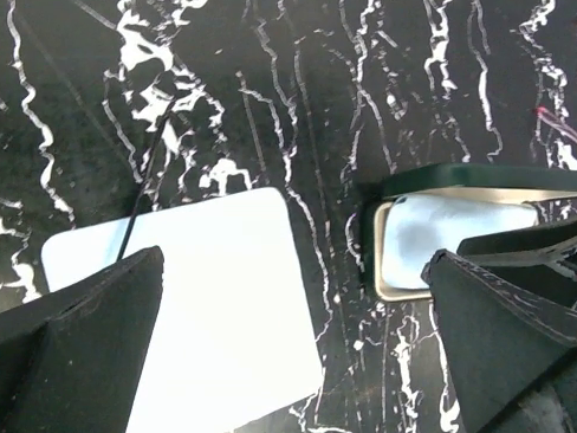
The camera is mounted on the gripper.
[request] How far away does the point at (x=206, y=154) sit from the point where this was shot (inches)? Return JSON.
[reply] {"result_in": 11}
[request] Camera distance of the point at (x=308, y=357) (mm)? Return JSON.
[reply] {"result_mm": 299}
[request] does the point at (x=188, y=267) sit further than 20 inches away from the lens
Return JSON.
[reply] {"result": false}
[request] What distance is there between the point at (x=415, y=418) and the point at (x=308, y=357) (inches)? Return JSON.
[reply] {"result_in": 4}
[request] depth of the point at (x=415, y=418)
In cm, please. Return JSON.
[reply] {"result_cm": 33}
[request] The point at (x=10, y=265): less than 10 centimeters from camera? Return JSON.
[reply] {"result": false}
